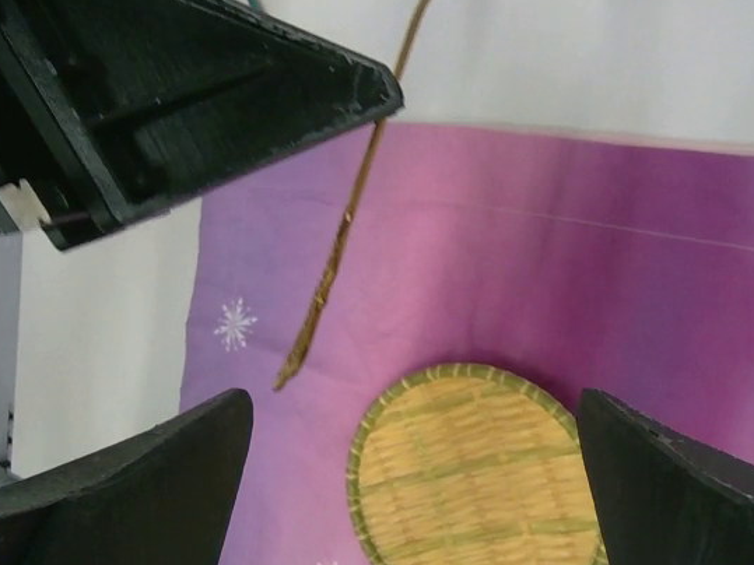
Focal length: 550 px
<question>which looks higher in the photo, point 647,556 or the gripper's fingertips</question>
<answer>The gripper's fingertips</answer>
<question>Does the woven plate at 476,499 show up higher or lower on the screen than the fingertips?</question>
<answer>Lower</answer>
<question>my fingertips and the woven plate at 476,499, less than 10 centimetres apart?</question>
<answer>No</answer>
